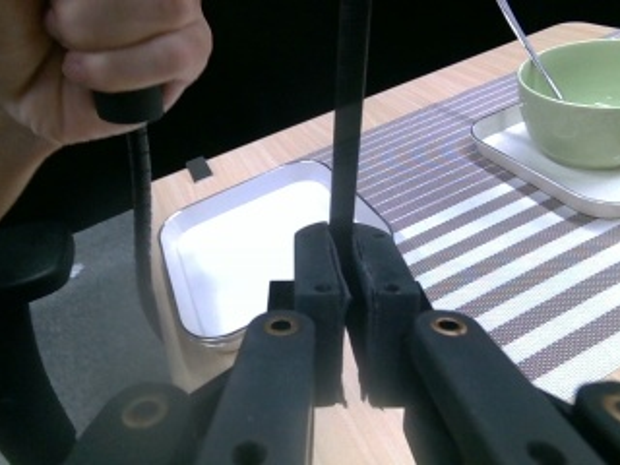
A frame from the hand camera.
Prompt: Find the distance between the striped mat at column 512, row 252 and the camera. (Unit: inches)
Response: It's roughly 11.1 in from the lens.

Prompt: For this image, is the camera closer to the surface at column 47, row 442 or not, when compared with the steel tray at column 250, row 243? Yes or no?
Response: no

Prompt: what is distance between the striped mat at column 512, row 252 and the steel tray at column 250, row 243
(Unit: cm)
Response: approx 19.0 cm

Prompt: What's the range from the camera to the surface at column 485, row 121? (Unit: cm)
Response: Somewhere near 38.0 cm.

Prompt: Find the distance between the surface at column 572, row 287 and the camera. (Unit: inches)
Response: 10.0 in.

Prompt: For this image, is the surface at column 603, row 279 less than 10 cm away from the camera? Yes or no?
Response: no

